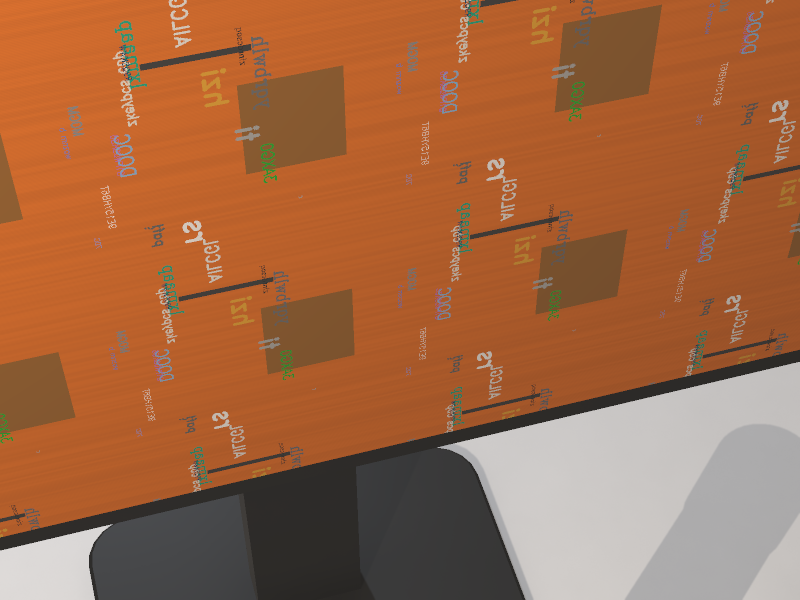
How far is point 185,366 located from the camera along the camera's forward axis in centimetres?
65.9

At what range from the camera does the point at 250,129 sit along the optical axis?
571mm

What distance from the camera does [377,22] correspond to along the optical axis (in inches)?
21.68

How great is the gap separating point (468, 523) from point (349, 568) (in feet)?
0.263

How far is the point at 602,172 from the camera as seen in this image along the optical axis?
2.105 ft

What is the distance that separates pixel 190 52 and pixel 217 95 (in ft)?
0.074

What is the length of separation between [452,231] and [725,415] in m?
0.354

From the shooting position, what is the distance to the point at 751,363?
778mm

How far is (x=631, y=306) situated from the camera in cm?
71.5

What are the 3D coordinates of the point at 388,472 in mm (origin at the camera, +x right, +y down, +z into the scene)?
(-6, 97, 901)

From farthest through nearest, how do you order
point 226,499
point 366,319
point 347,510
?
point 226,499, point 347,510, point 366,319

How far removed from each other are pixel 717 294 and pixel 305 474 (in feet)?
0.676

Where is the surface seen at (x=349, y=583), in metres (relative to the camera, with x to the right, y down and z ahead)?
(-0.027, 0.150, 0.846)

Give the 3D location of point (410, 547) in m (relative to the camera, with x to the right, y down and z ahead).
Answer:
(0.006, 0.134, 0.870)

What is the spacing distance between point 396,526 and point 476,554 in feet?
0.154

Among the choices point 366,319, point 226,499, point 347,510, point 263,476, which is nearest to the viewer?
point 366,319

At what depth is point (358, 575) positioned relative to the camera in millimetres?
842

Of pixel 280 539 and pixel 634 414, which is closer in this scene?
pixel 280 539

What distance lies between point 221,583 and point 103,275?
0.297 meters

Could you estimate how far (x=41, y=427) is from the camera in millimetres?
663

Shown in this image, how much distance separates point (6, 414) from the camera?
25.61 inches

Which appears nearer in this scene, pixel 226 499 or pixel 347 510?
pixel 347 510

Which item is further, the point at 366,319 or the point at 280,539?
the point at 280,539
